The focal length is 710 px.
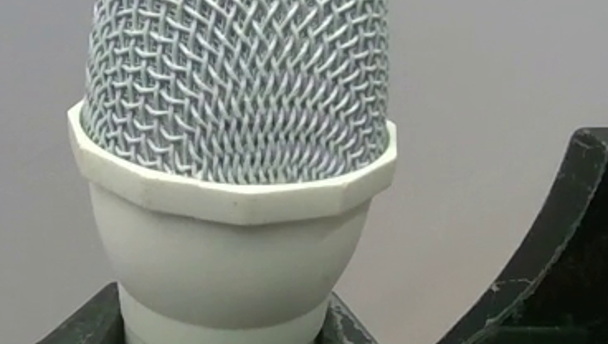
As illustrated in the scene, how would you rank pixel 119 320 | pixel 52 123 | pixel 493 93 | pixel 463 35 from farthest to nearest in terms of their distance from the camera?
pixel 493 93
pixel 463 35
pixel 52 123
pixel 119 320

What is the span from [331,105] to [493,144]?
36.8cm

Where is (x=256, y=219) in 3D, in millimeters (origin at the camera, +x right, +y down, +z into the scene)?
(-6, 6, 92)

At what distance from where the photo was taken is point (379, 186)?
4.07 inches

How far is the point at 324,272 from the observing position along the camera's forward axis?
0.10 m

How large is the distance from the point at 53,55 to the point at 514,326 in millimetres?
170

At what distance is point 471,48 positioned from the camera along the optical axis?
1.319 feet

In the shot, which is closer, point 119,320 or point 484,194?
point 119,320

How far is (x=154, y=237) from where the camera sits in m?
0.09

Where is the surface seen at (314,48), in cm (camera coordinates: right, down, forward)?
(0.1, -1.6, 9.4)

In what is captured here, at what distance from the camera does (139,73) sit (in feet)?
0.30

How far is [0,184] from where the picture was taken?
0.24 m

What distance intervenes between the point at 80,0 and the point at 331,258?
175 millimetres

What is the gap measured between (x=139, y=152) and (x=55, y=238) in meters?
0.18

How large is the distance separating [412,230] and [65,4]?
0.24 metres

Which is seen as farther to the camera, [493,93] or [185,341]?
[493,93]

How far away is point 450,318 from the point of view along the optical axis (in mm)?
471

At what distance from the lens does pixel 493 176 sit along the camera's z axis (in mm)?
456

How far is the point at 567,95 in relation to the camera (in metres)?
0.49

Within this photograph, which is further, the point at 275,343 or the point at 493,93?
the point at 493,93

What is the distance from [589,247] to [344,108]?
3.82 inches

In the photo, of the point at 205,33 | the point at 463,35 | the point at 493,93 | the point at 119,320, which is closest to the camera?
the point at 205,33

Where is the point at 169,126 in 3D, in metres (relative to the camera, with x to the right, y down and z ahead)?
(-0.017, -0.006, 0.090)
